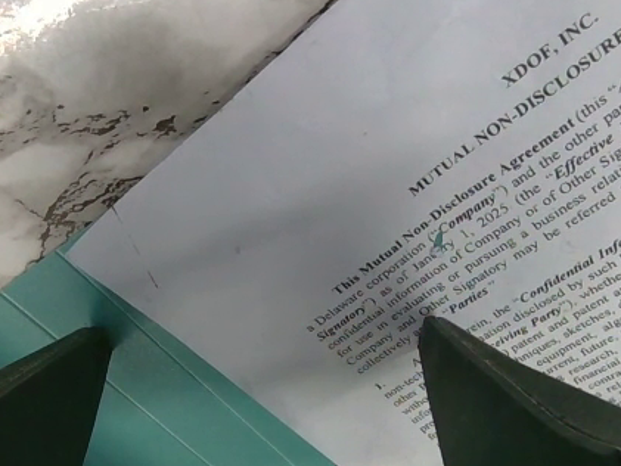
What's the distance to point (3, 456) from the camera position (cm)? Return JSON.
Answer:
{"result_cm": 9.2}
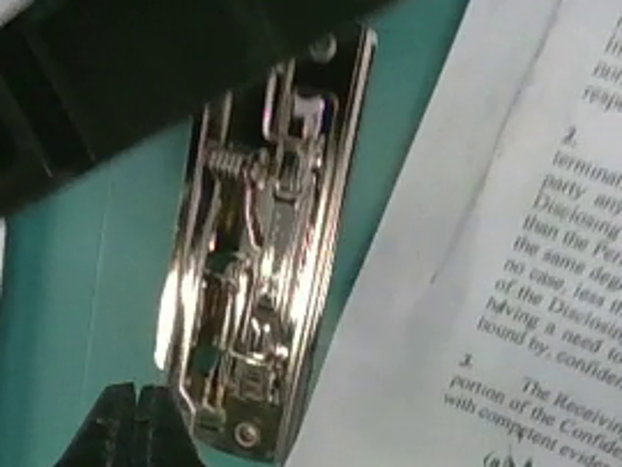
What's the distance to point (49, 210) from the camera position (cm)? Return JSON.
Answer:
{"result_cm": 21.6}
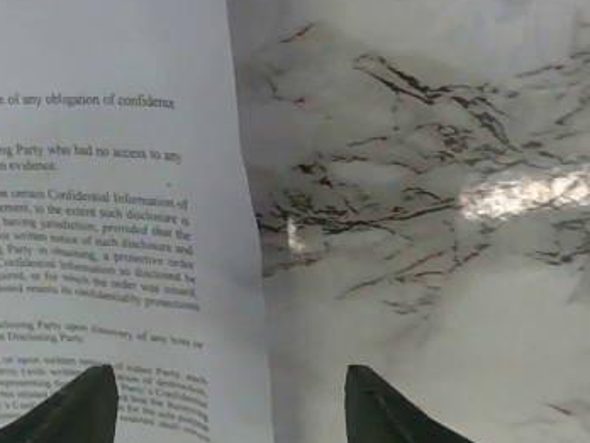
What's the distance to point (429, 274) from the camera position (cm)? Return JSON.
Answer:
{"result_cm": 18.2}
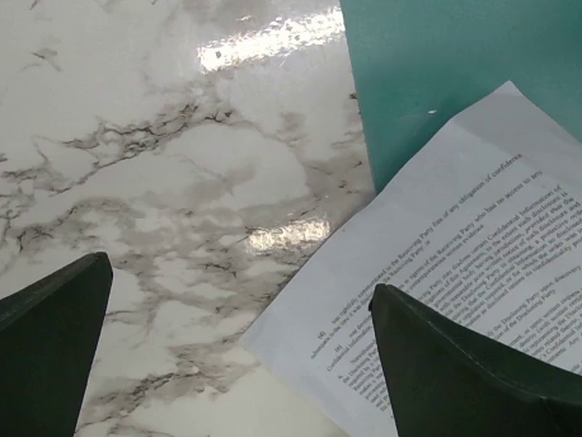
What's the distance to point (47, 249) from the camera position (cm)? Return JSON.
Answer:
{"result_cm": 30.1}
